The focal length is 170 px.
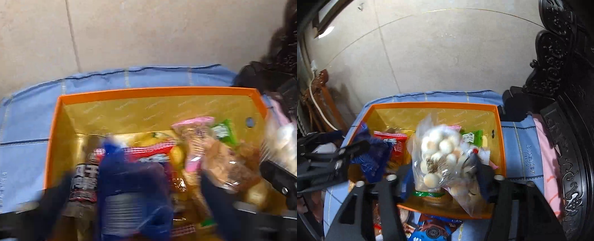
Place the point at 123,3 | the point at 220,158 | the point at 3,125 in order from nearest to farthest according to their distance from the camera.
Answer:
the point at 220,158 < the point at 123,3 < the point at 3,125

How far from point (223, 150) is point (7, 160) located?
386 mm

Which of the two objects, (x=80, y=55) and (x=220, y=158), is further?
(x=80, y=55)

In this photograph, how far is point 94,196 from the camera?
0.180m

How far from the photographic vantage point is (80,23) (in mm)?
271

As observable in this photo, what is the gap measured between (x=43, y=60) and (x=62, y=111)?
180 mm

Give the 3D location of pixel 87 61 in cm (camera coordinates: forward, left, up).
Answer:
(34.6, 13.1, 13.0)

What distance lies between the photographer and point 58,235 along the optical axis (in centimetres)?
13.8

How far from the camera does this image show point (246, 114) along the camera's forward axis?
0.983ft

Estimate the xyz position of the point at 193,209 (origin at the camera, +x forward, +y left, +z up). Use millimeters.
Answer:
(206, -63, -119)

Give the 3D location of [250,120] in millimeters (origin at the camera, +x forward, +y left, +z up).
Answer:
(291, -195, 0)

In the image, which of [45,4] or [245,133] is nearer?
[45,4]

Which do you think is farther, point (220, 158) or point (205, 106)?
point (205, 106)

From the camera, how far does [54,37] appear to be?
10.89 inches

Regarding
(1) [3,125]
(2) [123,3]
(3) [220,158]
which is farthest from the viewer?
(1) [3,125]

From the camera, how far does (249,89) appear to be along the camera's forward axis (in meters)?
0.270

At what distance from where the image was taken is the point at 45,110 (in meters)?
0.335

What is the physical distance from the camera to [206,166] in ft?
0.711

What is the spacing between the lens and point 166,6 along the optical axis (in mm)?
276

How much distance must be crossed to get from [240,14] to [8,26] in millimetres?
488

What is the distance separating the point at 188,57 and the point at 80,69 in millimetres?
252

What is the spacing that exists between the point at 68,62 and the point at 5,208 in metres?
0.330

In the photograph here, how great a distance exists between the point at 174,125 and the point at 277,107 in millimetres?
342
